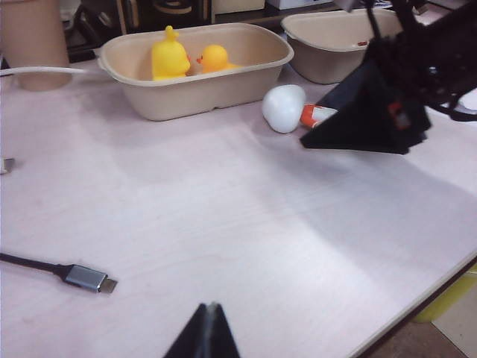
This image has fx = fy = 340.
Is the arm lined up on the box @ 254,48, give or take 5 centimetres?
Answer:
Yes.
Aligning with the pen cup @ 33,41. Lateral correction? Vertical correction? [cm] Leave out the unit. Positive means right and down.
Answer:
(-19.0, -3.9)
For the fingers to point straight at the duck @ 171,60, how much horizontal and vertical travel is needed? [cm] Leave out the unit. Use signs: + is right and down.
Answer:
(-6.6, -2.0)
Determine the axial distance between the fingertips and the box @ 254,48. [cm] Leave out the unit.
Answer:
35.1
